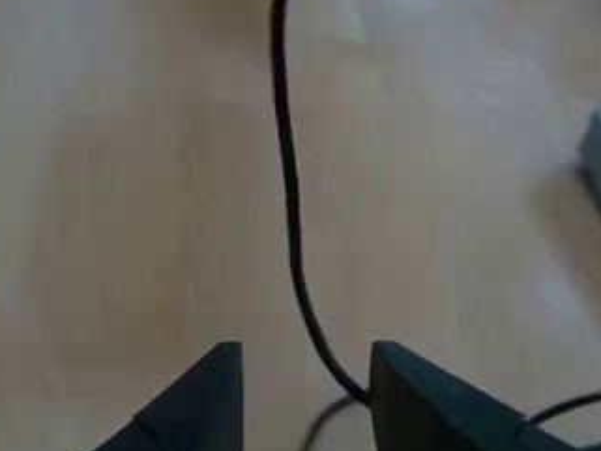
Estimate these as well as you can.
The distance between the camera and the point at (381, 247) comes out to 0.205 meters.
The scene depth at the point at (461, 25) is 0.318 meters.
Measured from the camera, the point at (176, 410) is 0.074 meters away.
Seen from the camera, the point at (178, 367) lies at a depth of 0.158 meters.
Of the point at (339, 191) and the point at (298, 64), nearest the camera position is the point at (339, 191).
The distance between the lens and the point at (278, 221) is 0.201 meters.
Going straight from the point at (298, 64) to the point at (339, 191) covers 0.072 meters.
